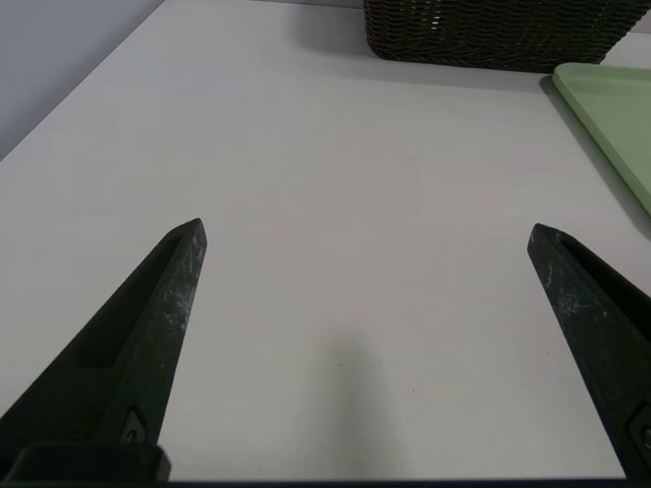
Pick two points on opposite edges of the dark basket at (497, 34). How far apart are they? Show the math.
True size ≈ 24.0 cm
Opposite edges: (366, 36), (624, 36)
Apparent size = 624 - 366 = 258 px
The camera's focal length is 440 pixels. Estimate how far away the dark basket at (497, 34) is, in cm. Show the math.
Distance = focal length · true size / apparent size = 440 · 24.0 / 258 = 40.9 cm
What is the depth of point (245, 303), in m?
0.217
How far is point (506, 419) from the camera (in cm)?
18.3
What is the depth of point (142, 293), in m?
0.090
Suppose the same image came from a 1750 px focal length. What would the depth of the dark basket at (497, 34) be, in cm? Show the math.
Distance = focal length · true size / apparent size = 1750 · 24.0 / 258 = 162.8 cm
